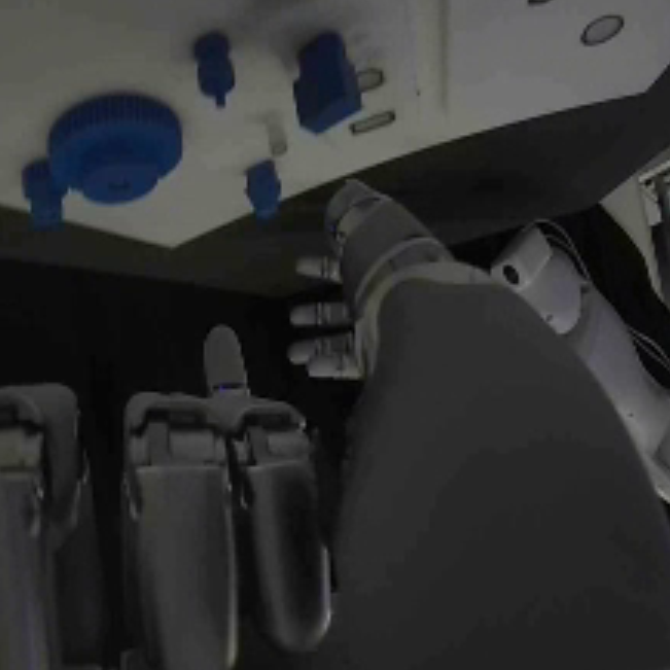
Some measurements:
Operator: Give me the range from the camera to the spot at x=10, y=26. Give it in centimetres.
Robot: From where the picture was taken, the spot at x=10, y=26 is about 9.1 cm away.
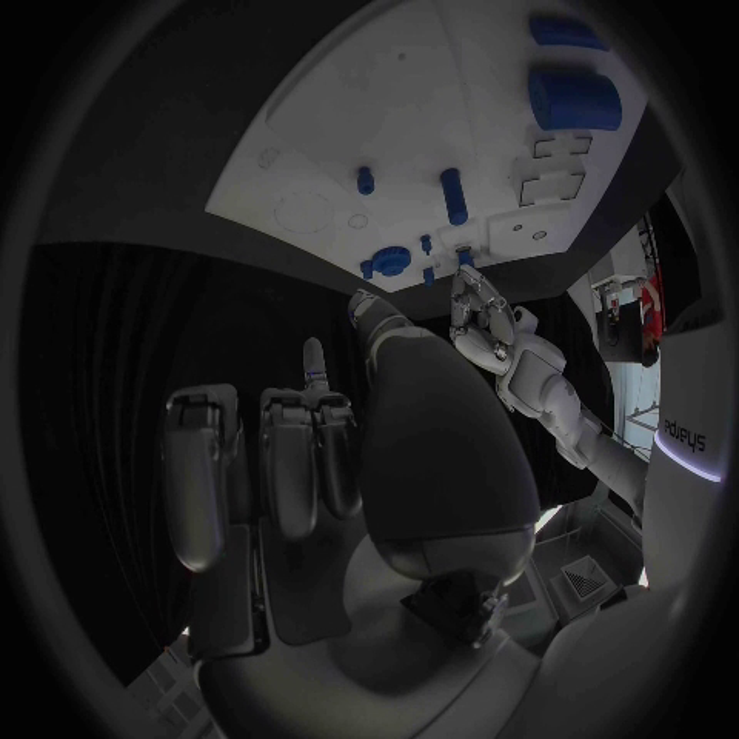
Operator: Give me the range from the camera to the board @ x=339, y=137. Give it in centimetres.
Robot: From where the picture was taken, the board @ x=339, y=137 is about 10.4 cm away.
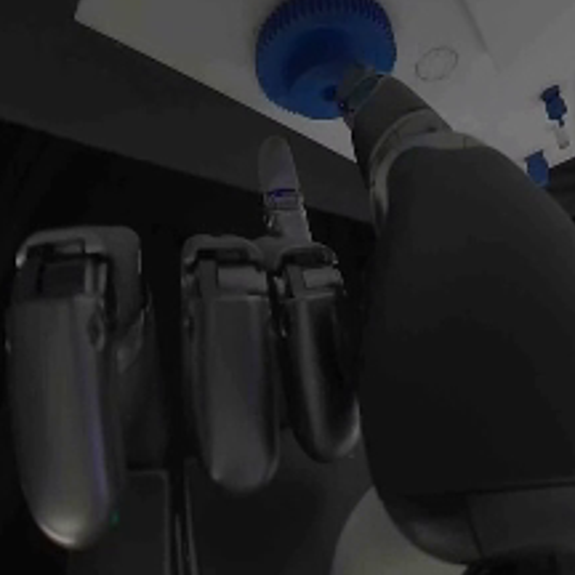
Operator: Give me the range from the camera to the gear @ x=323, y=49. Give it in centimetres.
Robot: From where the picture was taken, the gear @ x=323, y=49 is about 12.1 cm away.
